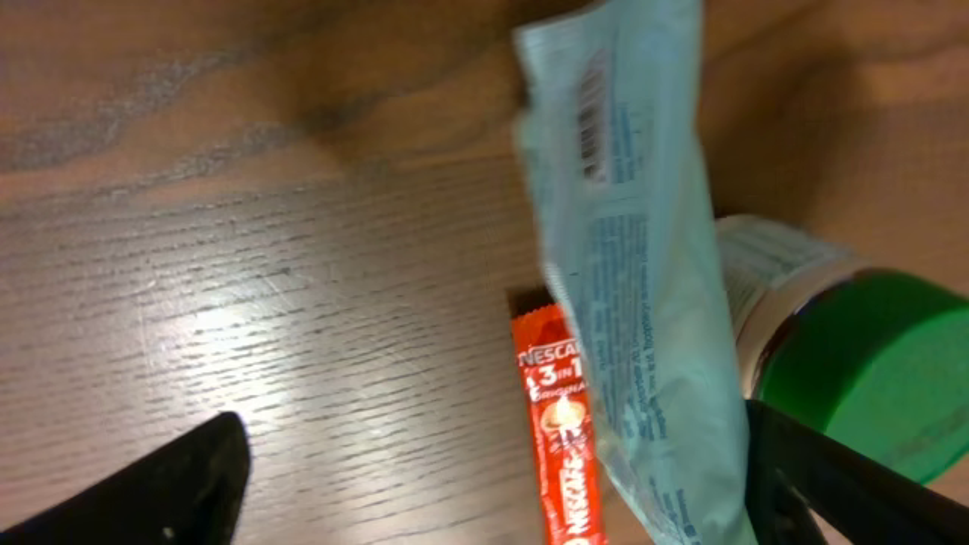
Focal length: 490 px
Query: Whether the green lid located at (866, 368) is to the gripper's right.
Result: yep
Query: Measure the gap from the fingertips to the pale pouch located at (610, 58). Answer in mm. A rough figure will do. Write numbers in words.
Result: one hundred eighteen millimetres
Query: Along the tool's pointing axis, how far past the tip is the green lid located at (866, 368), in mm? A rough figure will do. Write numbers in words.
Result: thirty-two millimetres
